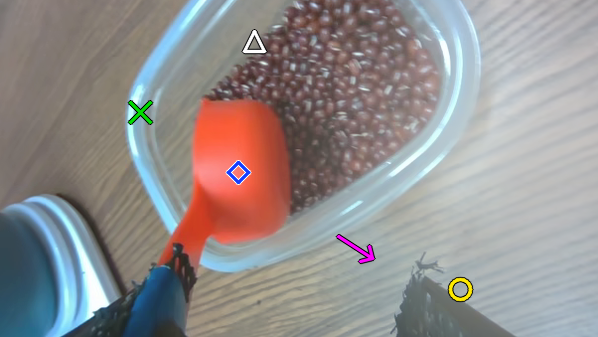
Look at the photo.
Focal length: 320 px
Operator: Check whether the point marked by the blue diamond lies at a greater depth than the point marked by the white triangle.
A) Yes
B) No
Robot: B
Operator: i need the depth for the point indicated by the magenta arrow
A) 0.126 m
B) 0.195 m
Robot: B
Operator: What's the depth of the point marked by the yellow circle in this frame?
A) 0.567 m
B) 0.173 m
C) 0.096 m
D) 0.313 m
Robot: B
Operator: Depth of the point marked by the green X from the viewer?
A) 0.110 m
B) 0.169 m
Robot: B
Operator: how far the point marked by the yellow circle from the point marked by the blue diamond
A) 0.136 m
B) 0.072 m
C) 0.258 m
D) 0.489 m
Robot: A
